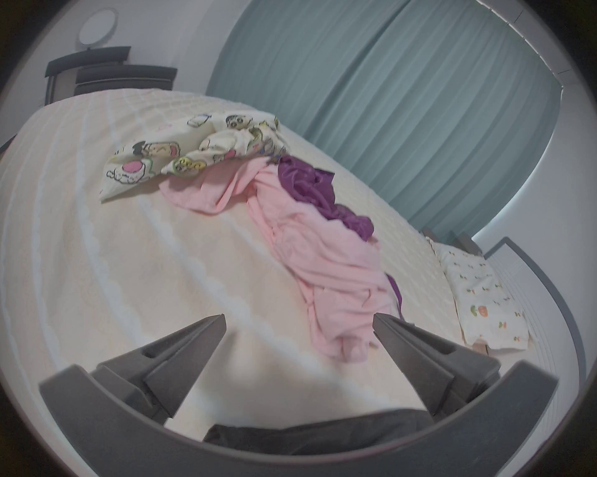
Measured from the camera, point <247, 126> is 21.4cm away.
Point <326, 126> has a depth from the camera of 113.5cm.
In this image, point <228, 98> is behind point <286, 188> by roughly 119.1cm.
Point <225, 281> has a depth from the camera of 14.7cm.
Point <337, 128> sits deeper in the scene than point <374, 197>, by 33.2cm.
